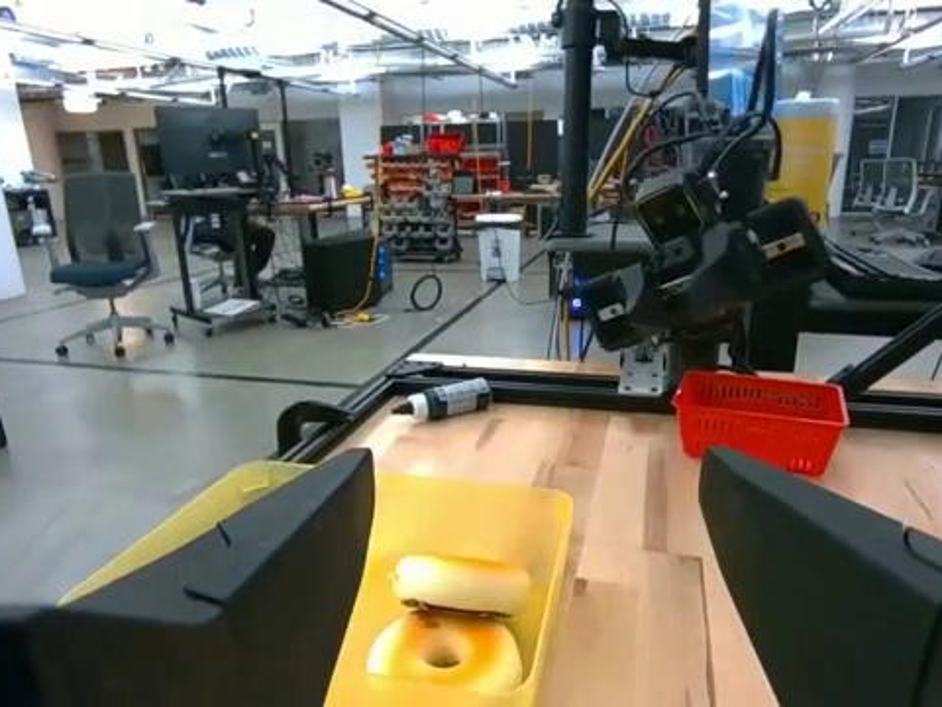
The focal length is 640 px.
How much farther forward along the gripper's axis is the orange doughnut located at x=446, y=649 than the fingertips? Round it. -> Roughly 7 inches
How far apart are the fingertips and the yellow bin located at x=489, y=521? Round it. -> Roughly 14 inches
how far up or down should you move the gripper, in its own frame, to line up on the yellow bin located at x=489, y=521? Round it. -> 8 inches down
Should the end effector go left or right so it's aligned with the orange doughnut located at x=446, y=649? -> Left
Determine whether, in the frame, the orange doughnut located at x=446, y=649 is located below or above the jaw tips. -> Below
